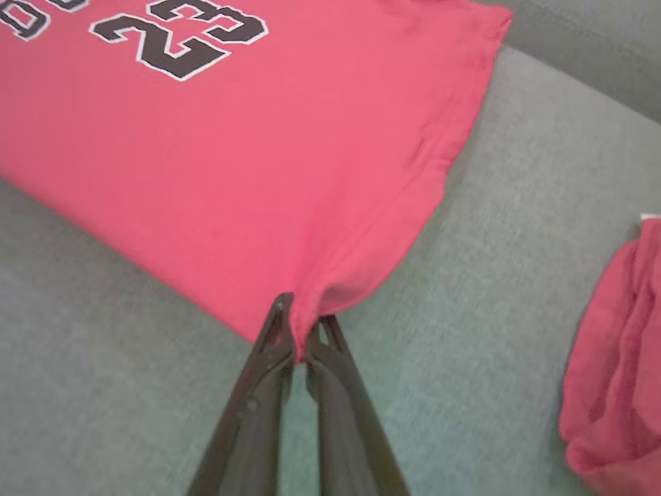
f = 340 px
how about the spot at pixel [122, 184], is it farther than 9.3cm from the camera yes
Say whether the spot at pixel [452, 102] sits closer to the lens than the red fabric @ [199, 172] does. no
